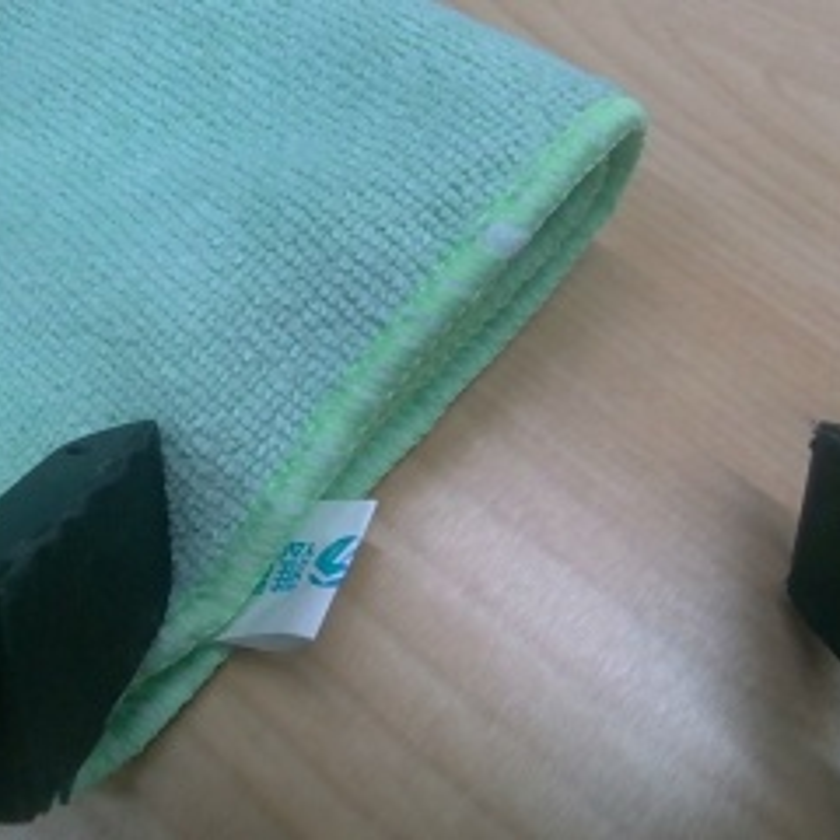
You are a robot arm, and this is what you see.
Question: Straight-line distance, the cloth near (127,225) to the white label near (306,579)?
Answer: Between the cloth and the white label, the distance is 5.2 centimeters.

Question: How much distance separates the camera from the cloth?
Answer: The camera's distance to the cloth comes out to 9.9 centimeters.

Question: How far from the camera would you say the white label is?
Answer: In camera coordinates, the white label has a depth of 8.8 centimeters.

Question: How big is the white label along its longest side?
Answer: Tip to tip, the white label measures about 2.3 centimeters.

